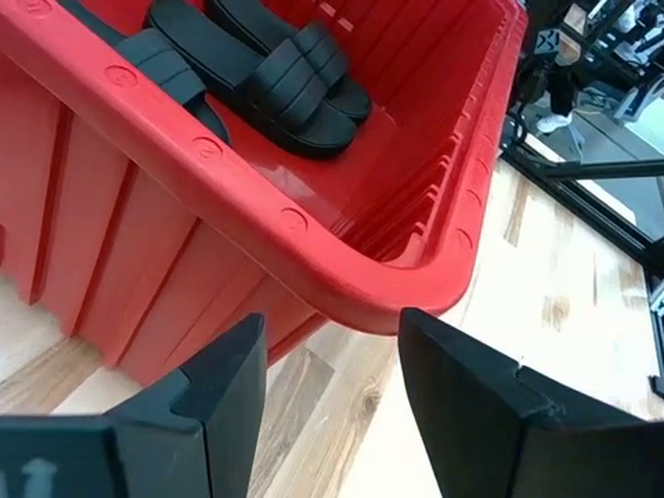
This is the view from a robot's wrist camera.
Pixel 295,320 lies at roughly one hundred fifty-six millimetres from the camera.
The photo places pixel 349,147 at a depth of five hundred sixty-four millimetres.
Comparing how far pixel 125,94 and pixel 123,293 are from the camera, the farther is pixel 123,293.
